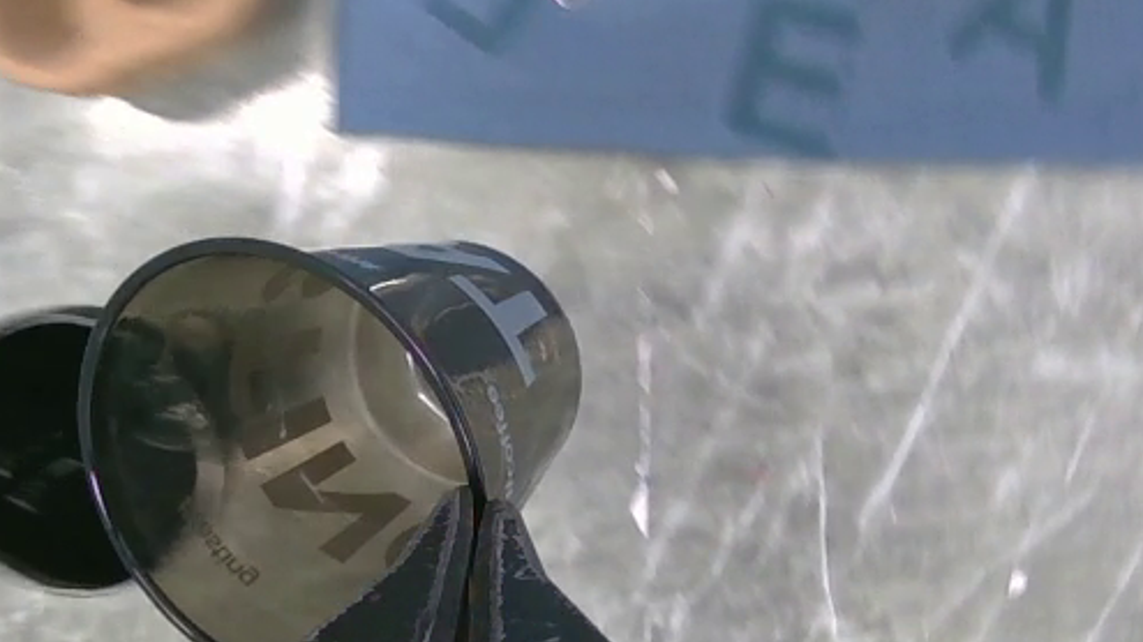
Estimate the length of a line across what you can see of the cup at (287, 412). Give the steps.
True span ~ 10.5 cm
Opposite edges: (106, 528), (519, 265)
Apparent span = sqrt((519 - 106)**2 + (528 - 265)**2) = 490 px
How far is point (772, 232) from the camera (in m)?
0.371
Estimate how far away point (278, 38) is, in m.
0.349
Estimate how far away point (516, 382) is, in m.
0.180
